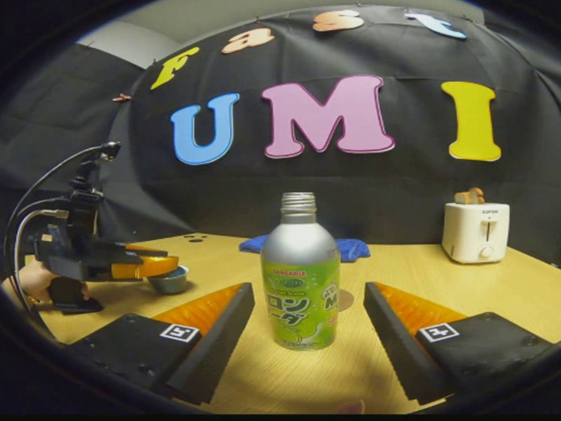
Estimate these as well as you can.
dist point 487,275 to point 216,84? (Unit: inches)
42.4 in.
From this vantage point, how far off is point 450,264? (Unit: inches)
15.7 in.
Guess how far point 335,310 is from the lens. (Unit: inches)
8.0 in.
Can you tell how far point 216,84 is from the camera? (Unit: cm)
72.9 cm.
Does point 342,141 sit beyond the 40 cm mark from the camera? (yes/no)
Yes.
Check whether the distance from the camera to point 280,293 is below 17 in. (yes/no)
Yes.
